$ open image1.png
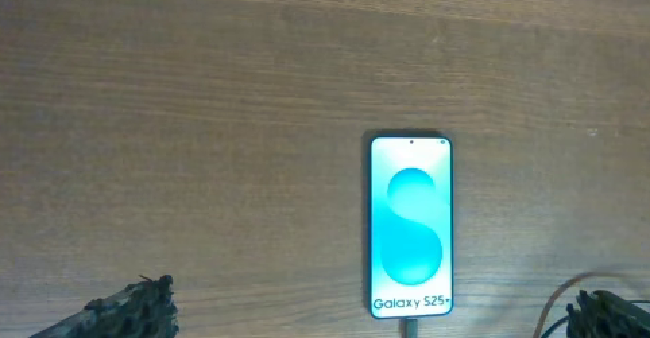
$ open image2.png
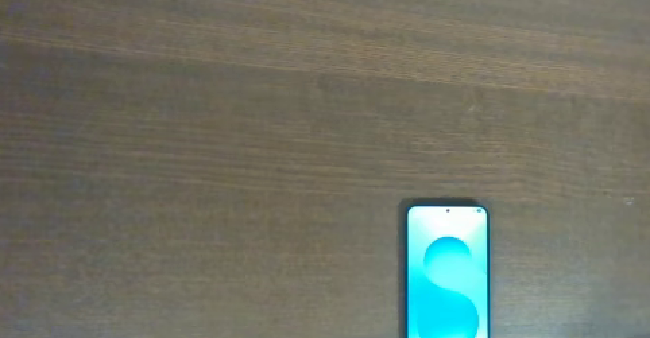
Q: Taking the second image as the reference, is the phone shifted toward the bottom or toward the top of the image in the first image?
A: toward the top
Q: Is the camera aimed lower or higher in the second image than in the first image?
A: higher
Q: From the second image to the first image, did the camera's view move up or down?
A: down
